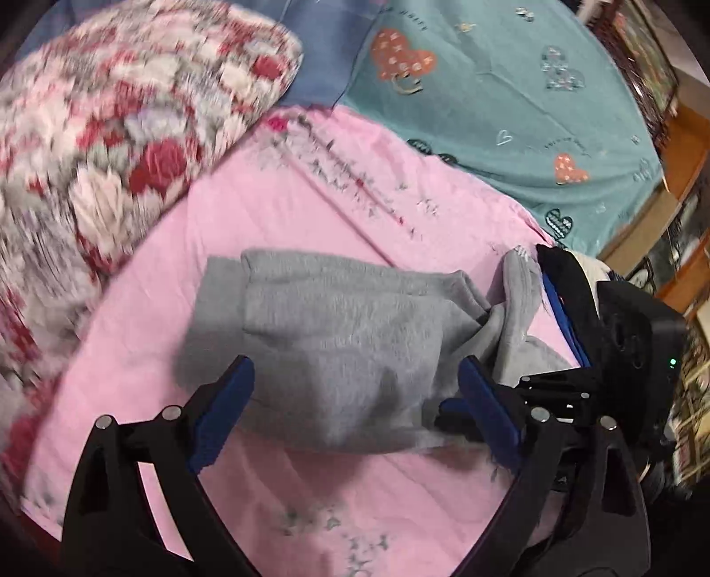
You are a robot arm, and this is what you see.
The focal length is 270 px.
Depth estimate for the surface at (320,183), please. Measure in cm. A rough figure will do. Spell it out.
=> Thirty-eight centimetres.
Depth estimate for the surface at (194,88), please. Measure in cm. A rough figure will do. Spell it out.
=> Twenty-one centimetres.
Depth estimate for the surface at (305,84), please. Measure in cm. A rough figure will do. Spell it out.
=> Forty-five centimetres.
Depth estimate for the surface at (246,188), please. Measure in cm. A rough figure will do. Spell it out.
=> Thirty-one centimetres.
